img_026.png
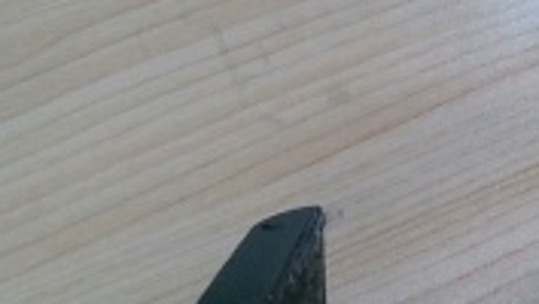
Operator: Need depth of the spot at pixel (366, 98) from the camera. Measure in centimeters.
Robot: From the lens, the spot at pixel (366, 98) is about 15.6 centimetres away.
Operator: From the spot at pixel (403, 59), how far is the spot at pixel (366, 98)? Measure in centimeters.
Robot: The distance of the spot at pixel (403, 59) from the spot at pixel (366, 98) is about 1.5 centimetres.
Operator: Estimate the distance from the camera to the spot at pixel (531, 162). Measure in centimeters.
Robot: From the viewpoint of this photo, the spot at pixel (531, 162) is 13.4 centimetres away.
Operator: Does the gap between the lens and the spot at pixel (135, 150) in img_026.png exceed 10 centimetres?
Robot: Yes
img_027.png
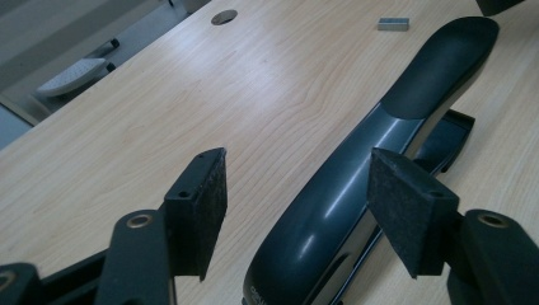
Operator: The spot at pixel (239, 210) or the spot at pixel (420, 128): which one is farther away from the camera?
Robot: Of the spot at pixel (239, 210) and the spot at pixel (420, 128), the more distant from the viewpoint is the spot at pixel (239, 210).
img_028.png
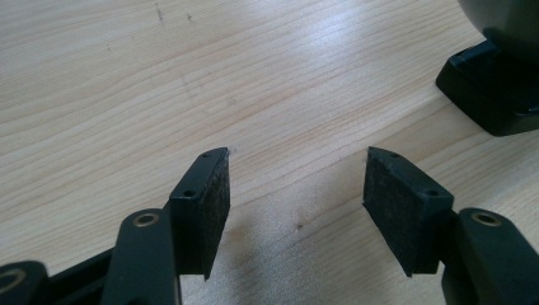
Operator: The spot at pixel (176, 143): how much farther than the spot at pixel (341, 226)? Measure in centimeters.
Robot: How much farther the spot at pixel (176, 143) is than the spot at pixel (341, 226) from the camera: 3.2 centimetres.
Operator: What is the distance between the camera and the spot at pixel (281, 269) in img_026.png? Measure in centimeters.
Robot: The distance from the camera to the spot at pixel (281, 269) in img_026.png is 8.0 centimetres.
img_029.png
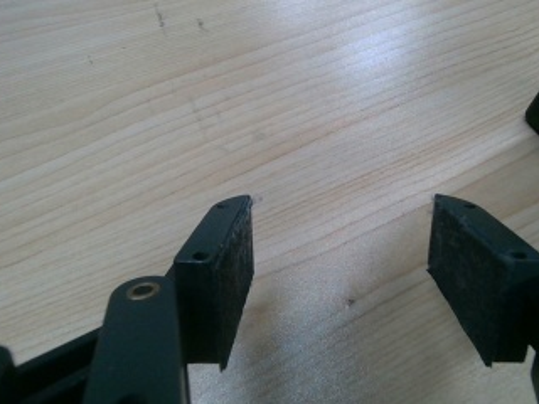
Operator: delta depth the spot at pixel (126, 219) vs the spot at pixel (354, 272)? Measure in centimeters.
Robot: The extra depth of the spot at pixel (126, 219) over the spot at pixel (354, 272) is 2.5 centimetres.
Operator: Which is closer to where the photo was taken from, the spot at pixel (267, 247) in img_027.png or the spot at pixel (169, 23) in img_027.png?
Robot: Of the two, the spot at pixel (267, 247) in img_027.png and the spot at pixel (169, 23) in img_027.png, the one nearest the camera is the spot at pixel (267, 247) in img_027.png.
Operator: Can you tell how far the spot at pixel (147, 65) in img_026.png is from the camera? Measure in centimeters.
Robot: Looking through the camera, the spot at pixel (147, 65) in img_026.png is about 18.0 centimetres away.
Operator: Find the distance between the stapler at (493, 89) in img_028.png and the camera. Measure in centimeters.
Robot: The stapler at (493, 89) in img_028.png has a depth from the camera of 12.5 centimetres.
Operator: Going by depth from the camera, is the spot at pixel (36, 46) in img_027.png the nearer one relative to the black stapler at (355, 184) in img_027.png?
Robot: No
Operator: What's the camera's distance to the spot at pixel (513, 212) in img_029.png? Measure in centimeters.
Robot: By my estimate, the spot at pixel (513, 212) in img_029.png is 12.1 centimetres from the camera.
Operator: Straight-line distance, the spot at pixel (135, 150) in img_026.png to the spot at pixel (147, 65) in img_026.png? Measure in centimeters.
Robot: Measured point to point, the spot at pixel (135, 150) in img_026.png and the spot at pixel (147, 65) in img_026.png are 2.8 centimetres apart.
